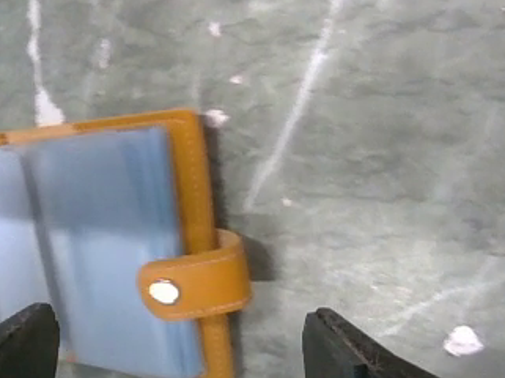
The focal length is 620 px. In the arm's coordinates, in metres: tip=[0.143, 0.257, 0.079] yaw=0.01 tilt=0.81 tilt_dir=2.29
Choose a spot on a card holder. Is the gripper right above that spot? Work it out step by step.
Card holder: pixel (85, 218)
Spot straight below the gripper: (312, 245)
Gap right in the image ≈ -0.088 m
Gap up in the image ≈ -0.001 m
Image right, in the arm's axes = (cos(yaw), sin(yaw)) = (cos(0.01), sin(0.01)) = (1.000, 0.010)
Image up, in the arm's axes = (-sin(yaw), cos(yaw)) = (-0.010, 1.000)
Move = gap right × image right + gap up × image up = -0.088 × (1.000, 0.010) + (-0.001) × (-0.010, 1.000) = (-0.088, -0.002) m
Goal = tip + move = (0.143, 0.257) + (-0.088, -0.002) = (0.055, 0.255) m
Distance to move = √((-0.088)² + (-0.002)²) = 0.088 m
Lined up (within 0.02 m)? 0.088 ≥ 0.02, so no
